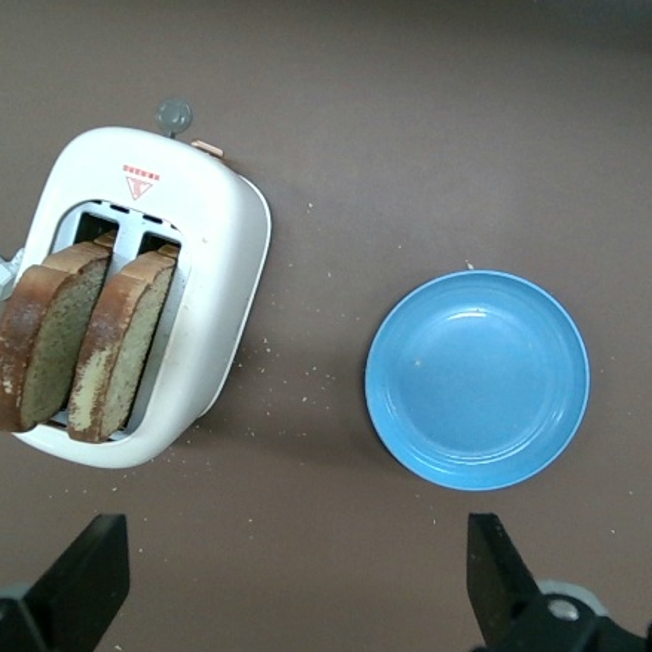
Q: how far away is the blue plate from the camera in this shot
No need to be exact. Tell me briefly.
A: From where the picture was taken, the blue plate is about 21 inches away.
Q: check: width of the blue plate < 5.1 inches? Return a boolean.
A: False
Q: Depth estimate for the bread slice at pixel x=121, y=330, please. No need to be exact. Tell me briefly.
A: The range from the camera to the bread slice at pixel x=121, y=330 is 12 inches.
